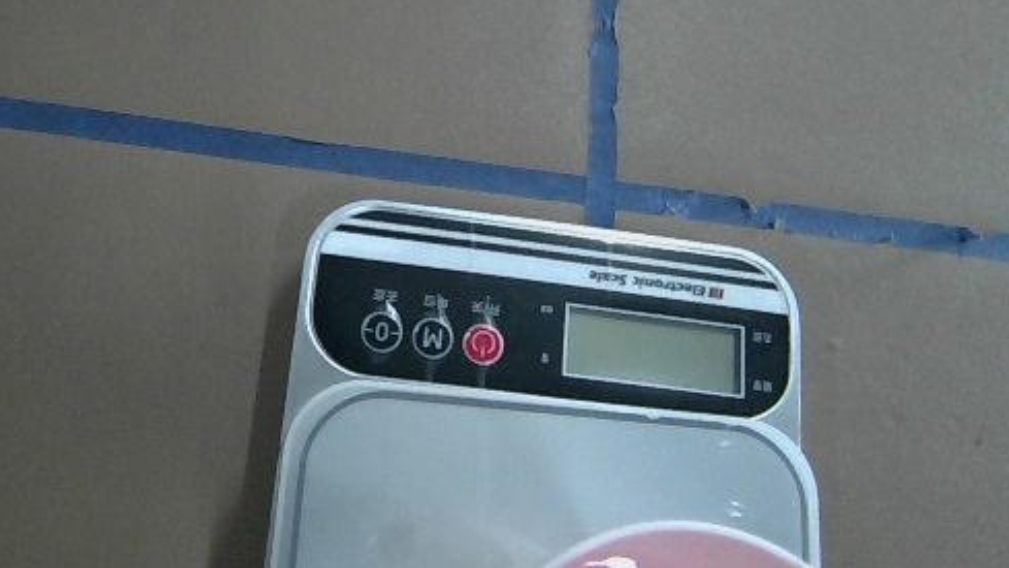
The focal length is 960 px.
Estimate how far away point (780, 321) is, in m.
0.288
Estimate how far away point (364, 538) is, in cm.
24.7
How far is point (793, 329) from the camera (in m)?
0.289
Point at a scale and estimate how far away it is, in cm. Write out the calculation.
Pixel: (514, 389)
Opposite edges: (280, 463), (818, 531)
Span in the image = sqrt((818 - 280)^2 + (531 - 463)^2) = 542 px
Physical span: about 14.6 cm
Depth = focal length * physical span / span in the image = 960 * 14.6 / 542 = 25.9 cm
